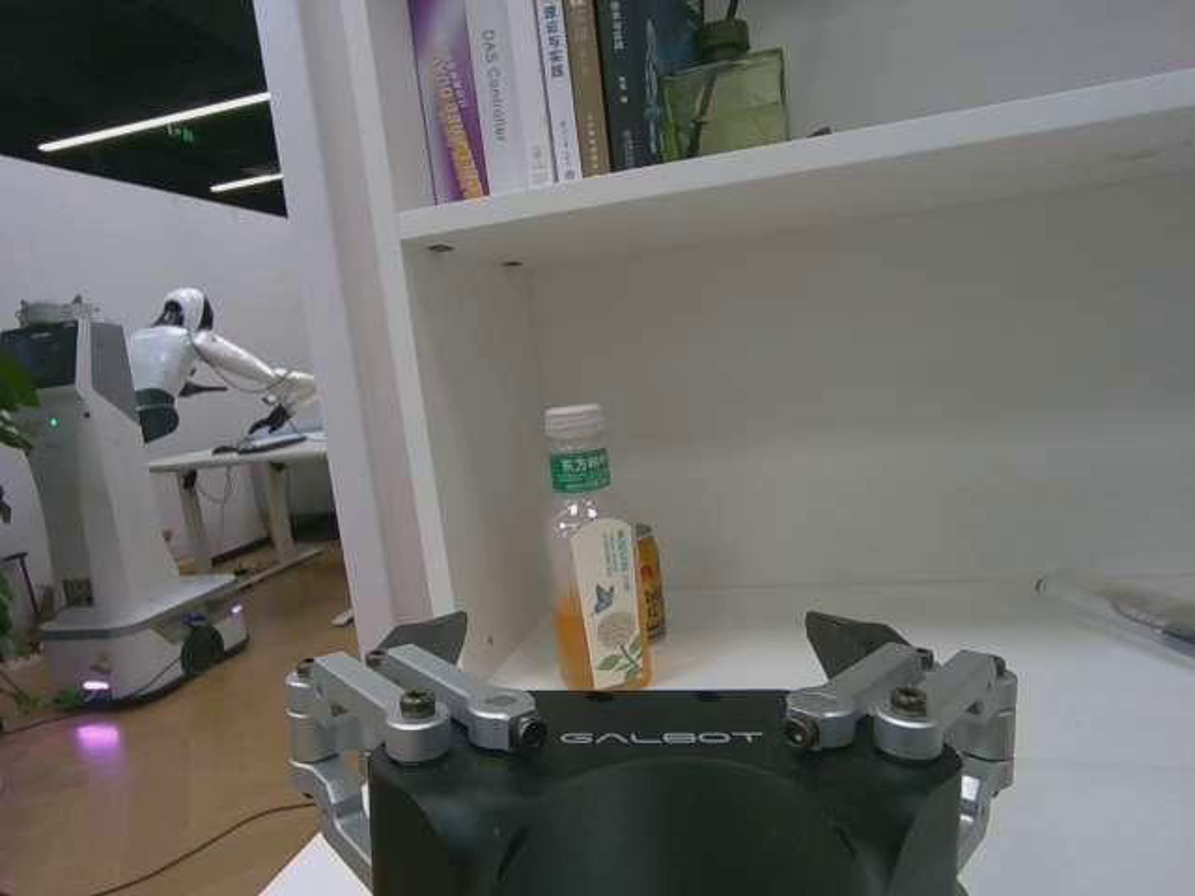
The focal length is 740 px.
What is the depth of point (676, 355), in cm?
69.1
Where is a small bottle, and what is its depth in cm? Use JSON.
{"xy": [600, 607], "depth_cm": 49.8}
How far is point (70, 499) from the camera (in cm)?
237.5
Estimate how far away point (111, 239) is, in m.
3.770
